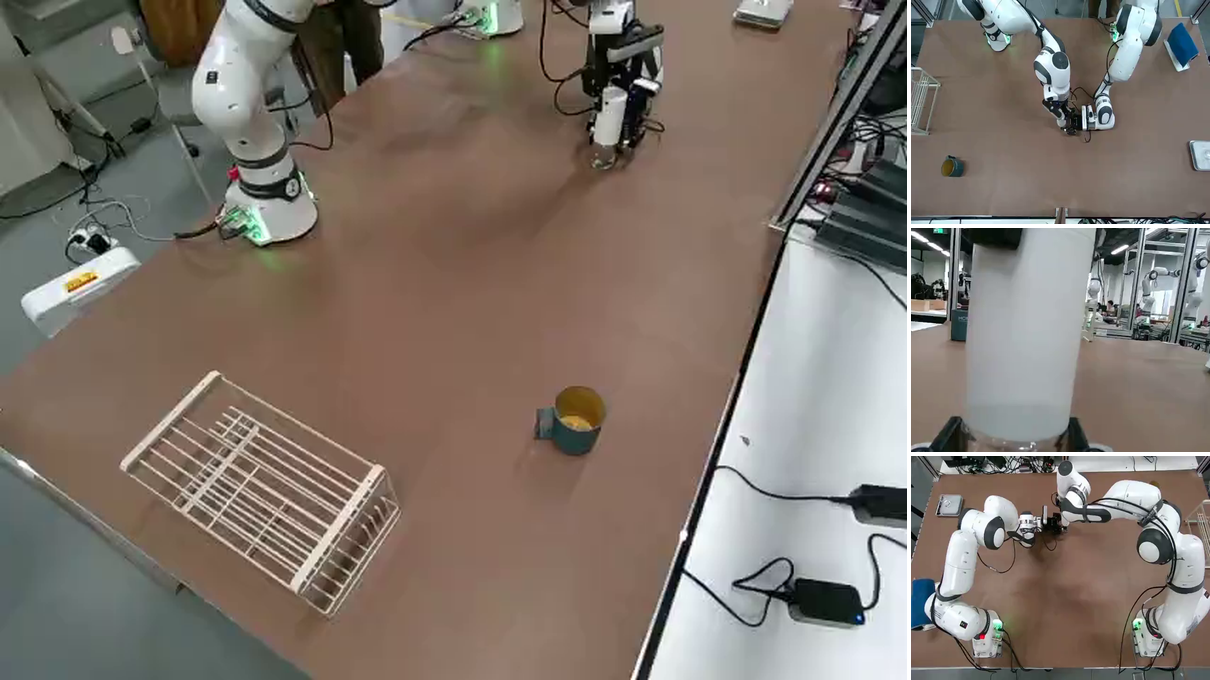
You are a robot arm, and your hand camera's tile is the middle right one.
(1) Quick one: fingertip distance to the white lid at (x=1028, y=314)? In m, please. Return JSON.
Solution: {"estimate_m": 0.077}
